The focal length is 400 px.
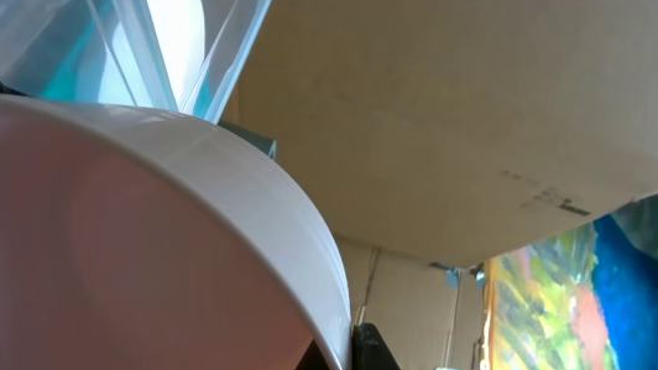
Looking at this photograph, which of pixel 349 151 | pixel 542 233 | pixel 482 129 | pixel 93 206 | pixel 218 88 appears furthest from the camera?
pixel 542 233

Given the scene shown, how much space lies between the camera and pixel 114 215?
0.440 ft

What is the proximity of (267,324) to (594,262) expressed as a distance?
1.545 meters

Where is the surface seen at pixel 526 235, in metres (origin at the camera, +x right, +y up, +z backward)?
(0.488, -0.125, -0.964)

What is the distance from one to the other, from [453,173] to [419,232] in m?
0.326

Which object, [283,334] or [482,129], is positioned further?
[482,129]

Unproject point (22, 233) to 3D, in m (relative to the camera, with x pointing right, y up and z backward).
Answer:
(-0.091, -0.014, -0.122)

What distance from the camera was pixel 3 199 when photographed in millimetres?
113

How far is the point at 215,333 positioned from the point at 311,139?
0.698 m

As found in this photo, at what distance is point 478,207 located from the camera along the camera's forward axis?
0.902 meters

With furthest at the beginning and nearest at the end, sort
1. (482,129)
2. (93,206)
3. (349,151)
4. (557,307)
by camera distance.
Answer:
(557,307) > (349,151) > (482,129) > (93,206)

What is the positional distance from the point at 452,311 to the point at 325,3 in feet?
3.395

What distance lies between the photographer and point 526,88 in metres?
0.571

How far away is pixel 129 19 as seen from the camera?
26.2 centimetres

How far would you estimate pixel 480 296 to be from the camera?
1.271 metres

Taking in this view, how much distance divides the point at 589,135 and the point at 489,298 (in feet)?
2.622

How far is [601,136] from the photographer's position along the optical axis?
614 millimetres

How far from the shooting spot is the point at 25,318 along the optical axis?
12.6cm

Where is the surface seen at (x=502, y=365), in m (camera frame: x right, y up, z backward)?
(0.541, -0.562, -1.200)

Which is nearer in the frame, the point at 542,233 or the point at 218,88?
the point at 218,88

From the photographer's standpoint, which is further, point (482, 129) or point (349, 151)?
point (349, 151)

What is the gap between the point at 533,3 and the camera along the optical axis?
46.4cm

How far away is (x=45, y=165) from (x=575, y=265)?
1.563 m
